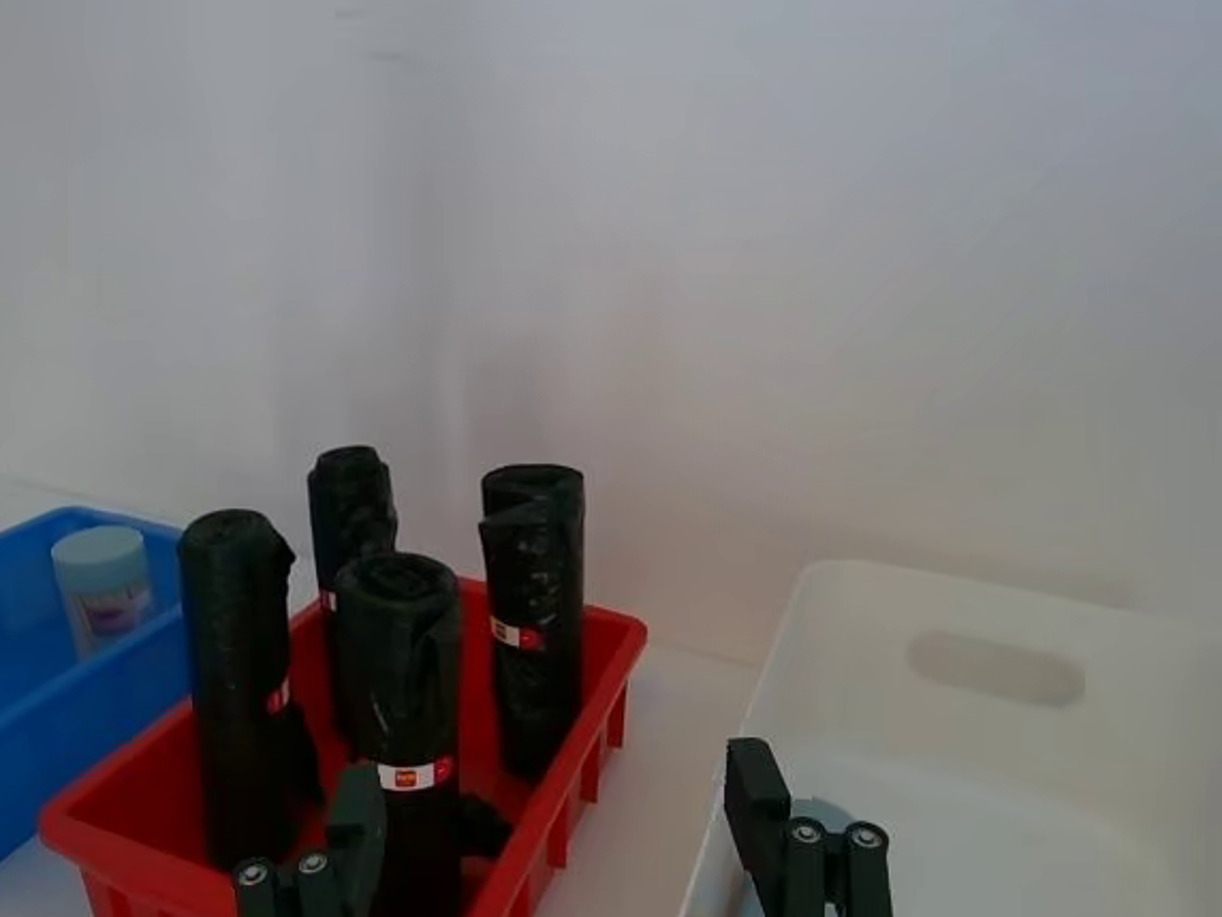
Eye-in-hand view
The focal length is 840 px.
Set the gripper width for the black roll at (530,501): how wide is it (cm)?
4.1 centimetres
The length of the black roll at (530,501) is what (cm)?
16.0 centimetres
Identify the one closer to the camera: the white box at (1030,738) or the lid at (99,556).
the white box
